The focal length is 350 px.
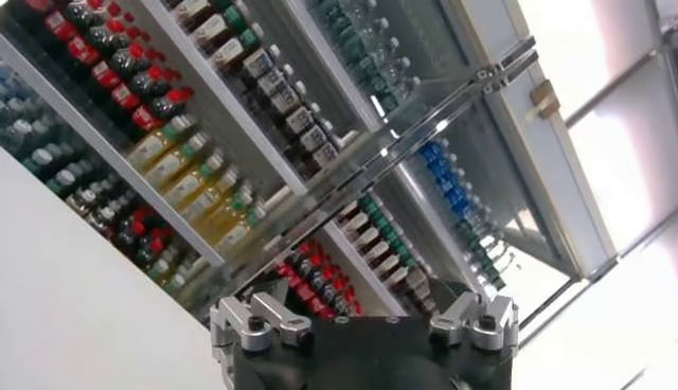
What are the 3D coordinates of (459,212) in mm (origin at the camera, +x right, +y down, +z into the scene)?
(493, 65, 1437)

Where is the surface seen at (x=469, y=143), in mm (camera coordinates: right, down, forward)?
(576, -235, 1539)

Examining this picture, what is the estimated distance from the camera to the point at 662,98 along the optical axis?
1.859 metres

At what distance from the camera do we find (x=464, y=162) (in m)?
1.563

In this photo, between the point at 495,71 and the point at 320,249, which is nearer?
the point at 495,71

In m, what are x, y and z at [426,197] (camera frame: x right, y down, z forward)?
(0.349, 0.004, 1.406)

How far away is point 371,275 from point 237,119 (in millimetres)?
729

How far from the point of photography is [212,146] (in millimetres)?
1198

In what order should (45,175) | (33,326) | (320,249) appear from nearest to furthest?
(33,326) → (45,175) → (320,249)

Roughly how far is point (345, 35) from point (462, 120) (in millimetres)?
655

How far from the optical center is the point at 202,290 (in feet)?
3.533

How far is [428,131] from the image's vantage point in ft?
3.639

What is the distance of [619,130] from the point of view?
1863 mm

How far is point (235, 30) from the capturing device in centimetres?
103.8

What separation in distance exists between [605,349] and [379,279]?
2.072 meters

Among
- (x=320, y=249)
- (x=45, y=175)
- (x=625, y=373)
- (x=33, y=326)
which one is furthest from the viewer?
(x=625, y=373)

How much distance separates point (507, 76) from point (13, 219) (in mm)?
1192

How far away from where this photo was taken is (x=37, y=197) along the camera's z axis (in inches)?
18.58

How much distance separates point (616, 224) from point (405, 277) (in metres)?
1.539

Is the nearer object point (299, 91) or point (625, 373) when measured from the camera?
point (299, 91)

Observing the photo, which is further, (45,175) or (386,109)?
(386,109)

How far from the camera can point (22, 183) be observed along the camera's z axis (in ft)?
1.526

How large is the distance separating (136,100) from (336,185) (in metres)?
0.623
